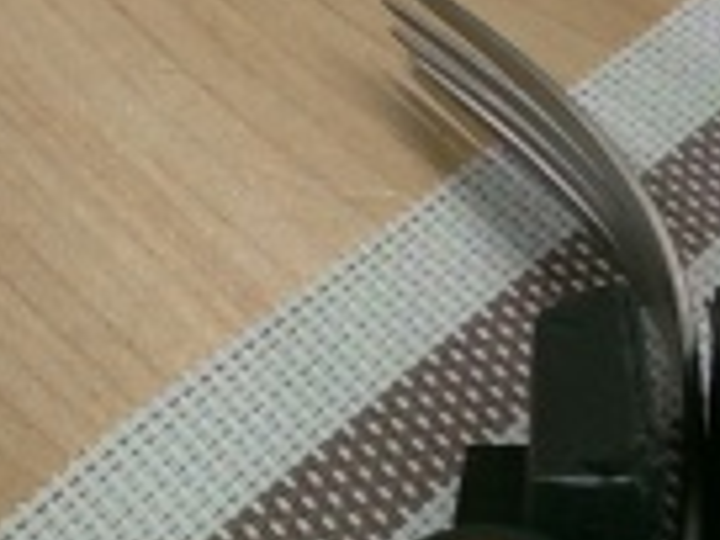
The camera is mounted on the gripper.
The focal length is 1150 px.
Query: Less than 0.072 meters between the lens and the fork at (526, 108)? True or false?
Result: False.
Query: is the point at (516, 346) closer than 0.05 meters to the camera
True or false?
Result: False.
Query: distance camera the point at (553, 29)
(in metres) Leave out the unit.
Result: 0.140
